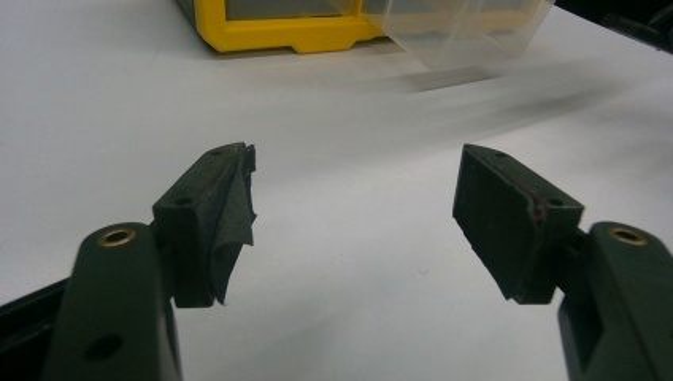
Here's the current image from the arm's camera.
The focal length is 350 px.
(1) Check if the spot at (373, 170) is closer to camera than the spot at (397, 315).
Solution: No.
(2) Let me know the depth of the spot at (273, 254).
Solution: 0.190 m.
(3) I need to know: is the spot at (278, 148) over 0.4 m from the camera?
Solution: No.
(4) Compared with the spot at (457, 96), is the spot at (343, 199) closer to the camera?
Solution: Yes.
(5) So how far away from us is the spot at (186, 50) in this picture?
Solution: 0.317 m.
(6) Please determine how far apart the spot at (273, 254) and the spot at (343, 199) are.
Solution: 0.059 m.
